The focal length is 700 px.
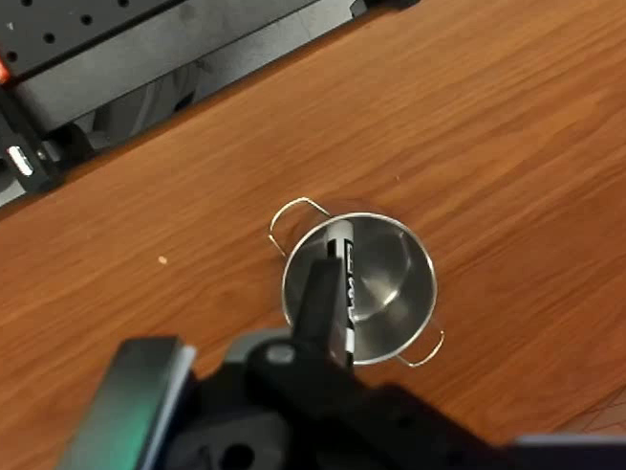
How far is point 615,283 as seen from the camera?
507 millimetres

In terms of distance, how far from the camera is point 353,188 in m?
0.483

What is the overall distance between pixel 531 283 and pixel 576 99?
5.45 inches

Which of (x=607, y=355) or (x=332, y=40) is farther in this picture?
(x=607, y=355)

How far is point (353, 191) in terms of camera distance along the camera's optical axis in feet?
1.586

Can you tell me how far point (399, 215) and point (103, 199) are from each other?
19.4cm

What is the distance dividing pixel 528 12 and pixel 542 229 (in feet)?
0.506

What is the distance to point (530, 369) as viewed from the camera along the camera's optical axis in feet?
1.698

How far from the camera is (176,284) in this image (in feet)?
1.606

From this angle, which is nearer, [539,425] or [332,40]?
[332,40]

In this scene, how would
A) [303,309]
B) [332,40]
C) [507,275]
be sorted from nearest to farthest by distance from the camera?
[303,309] < [332,40] < [507,275]

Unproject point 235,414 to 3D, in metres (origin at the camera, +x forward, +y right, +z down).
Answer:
(0.115, -0.012, 0.028)

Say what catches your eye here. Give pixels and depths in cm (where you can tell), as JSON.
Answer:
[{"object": "marker", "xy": [348, 243]}, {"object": "pot", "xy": [413, 273], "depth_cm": 46.3}]

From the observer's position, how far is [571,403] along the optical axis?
0.525 meters

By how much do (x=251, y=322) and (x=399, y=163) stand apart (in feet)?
0.489

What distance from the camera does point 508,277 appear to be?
0.502m

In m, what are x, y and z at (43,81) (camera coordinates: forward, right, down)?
(0.480, -0.172, -0.100)

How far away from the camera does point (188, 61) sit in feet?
1.581
